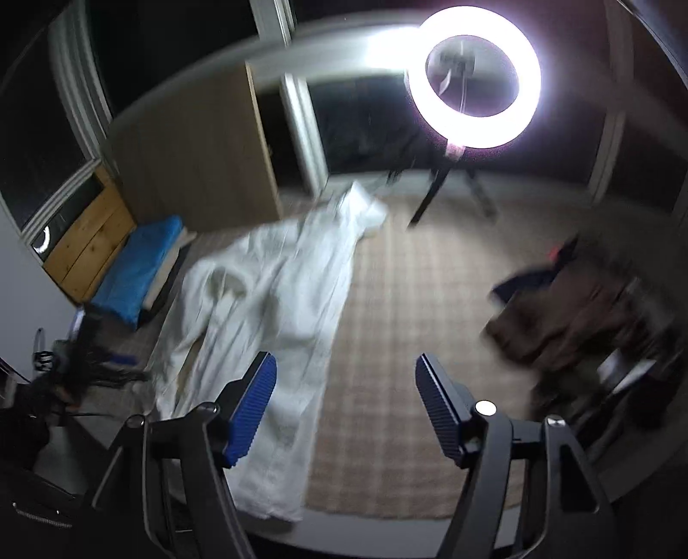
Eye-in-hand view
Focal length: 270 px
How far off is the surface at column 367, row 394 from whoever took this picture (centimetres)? 31.0cm.
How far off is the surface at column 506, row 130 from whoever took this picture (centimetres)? 31.7cm.
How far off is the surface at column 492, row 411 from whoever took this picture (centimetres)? 6.5cm.
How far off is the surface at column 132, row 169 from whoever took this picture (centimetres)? 55.2cm.
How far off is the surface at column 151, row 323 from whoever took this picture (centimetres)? 45.7cm.
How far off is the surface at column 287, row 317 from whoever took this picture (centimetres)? 41.2cm.
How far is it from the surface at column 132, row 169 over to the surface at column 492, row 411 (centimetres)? 93.4cm.
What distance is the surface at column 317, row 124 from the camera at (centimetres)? 56.1cm.
